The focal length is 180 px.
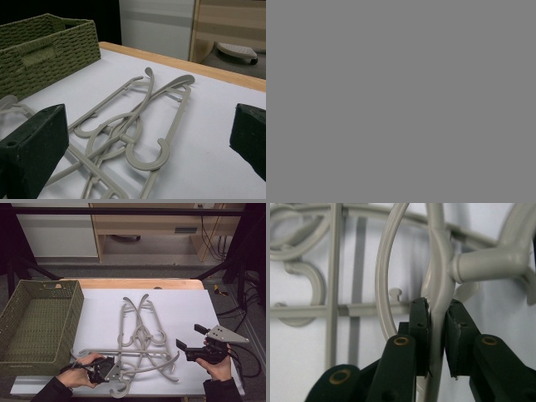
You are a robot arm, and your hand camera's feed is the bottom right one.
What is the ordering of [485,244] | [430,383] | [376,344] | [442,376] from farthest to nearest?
[376,344] > [442,376] > [485,244] > [430,383]

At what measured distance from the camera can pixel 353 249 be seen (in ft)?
0.56

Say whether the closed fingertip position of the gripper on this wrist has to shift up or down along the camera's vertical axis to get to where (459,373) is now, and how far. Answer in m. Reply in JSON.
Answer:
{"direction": "down", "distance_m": 0.024}

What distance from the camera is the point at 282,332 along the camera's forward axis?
0.642ft

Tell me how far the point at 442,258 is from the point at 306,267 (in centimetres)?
15.0

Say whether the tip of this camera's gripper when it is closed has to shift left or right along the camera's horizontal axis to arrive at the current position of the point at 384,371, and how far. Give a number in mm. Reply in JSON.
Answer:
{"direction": "left", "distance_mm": 23}

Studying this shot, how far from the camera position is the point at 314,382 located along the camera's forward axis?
175mm

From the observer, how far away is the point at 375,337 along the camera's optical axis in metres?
0.16

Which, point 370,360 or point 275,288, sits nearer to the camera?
point 370,360

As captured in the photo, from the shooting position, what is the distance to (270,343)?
20.1 centimetres

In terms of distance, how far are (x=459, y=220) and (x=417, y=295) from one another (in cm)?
6.7

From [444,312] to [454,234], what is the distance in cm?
7.2

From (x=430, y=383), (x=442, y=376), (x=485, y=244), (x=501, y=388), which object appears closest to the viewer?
(x=501, y=388)

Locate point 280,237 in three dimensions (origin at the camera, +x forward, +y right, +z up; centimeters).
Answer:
(21.0, -13.6, 7.3)

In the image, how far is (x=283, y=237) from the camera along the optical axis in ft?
0.64

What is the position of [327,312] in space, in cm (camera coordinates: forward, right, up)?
(16.7, -6.7, -0.9)

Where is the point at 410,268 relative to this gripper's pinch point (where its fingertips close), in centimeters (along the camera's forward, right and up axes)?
(3.7, -1.2, 3.6)

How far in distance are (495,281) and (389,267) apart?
85 mm

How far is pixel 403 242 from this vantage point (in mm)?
153

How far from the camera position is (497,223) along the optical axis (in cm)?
12.7

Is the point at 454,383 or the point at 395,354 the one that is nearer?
the point at 395,354

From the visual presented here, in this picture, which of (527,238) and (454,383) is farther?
(454,383)

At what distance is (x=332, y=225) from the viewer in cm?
16.8

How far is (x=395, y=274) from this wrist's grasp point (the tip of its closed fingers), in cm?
5.7

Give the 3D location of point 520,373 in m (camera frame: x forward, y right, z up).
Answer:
(0.051, 0.035, -0.021)

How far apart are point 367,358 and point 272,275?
0.15m

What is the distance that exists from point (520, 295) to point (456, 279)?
6.6cm
